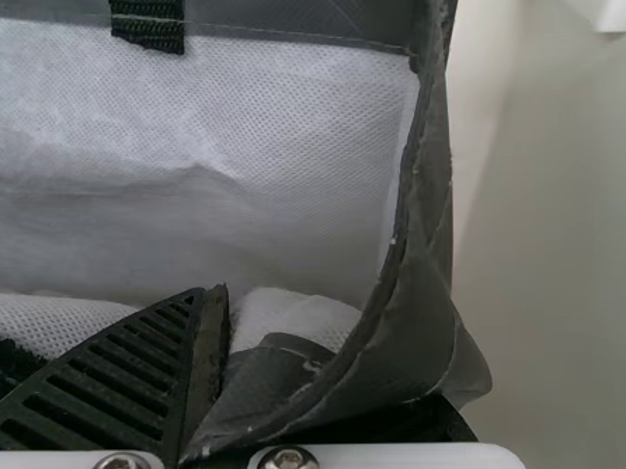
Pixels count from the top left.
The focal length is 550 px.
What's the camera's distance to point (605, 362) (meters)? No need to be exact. Approx. 0.22 metres
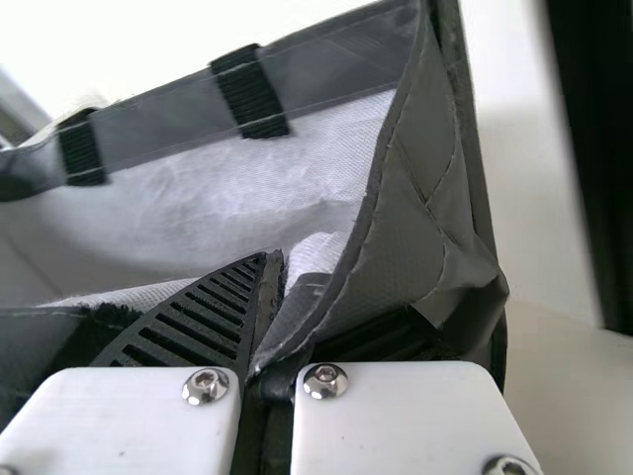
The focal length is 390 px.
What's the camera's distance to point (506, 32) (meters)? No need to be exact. Approx. 0.21 metres
